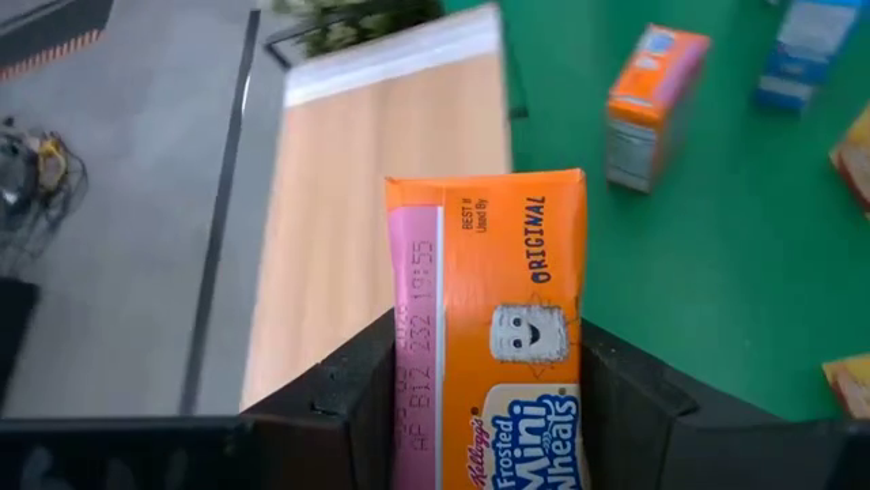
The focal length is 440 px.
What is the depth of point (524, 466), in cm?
7.6
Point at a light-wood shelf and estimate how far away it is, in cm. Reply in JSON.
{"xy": [367, 204], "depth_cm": 32.2}
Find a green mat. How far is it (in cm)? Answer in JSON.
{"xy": [707, 259], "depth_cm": 36.7}
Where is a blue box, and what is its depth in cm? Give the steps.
Pixel: (809, 49)
Opposite edges: (776, 36), (832, 62)
Size in the image = sqrt((832 - 776)^2 + (62 - 36)^2) = 62 px
True size: about 4.3 cm
Depth = focal length * true size / size in the image = 440 * 4.3 / 62 = 30.5 cm
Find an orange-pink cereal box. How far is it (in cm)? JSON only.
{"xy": [492, 327], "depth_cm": 7.9}
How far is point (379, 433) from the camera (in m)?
0.08
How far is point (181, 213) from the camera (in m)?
1.86
